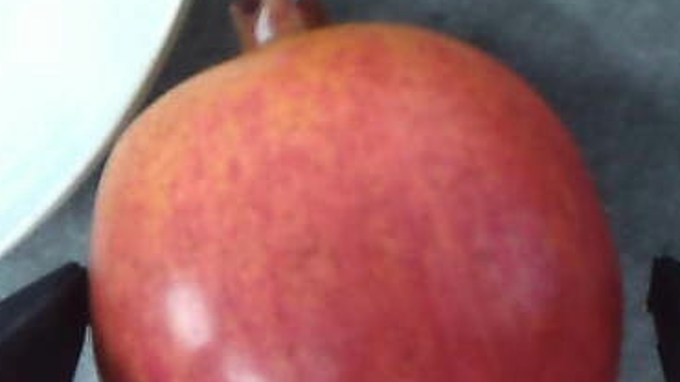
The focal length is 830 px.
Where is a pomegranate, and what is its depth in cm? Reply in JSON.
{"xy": [357, 276], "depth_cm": 9.2}
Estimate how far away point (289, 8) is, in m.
0.127
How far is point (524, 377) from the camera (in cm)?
9.2
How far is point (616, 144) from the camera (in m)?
0.156
